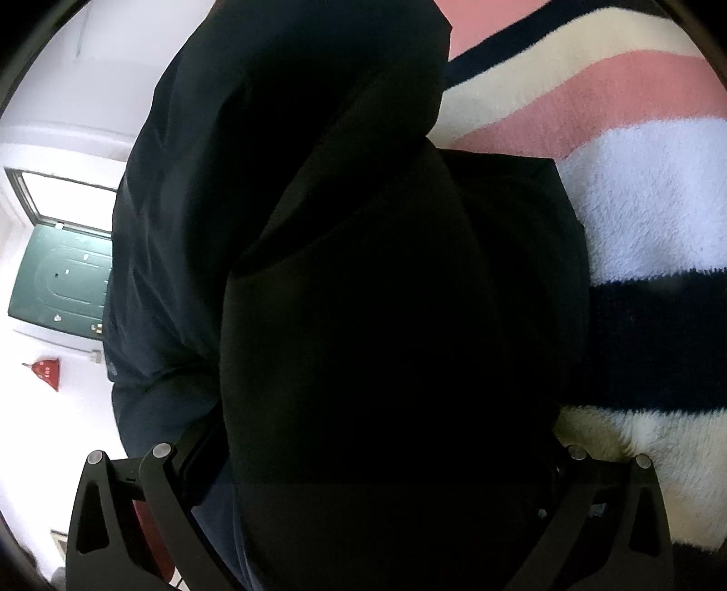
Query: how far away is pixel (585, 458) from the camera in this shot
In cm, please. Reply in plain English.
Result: Its depth is about 5.6 cm.
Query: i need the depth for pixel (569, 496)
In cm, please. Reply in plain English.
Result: It's about 4.5 cm away.
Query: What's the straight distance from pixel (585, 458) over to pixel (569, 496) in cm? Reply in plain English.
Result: roughly 1.8 cm
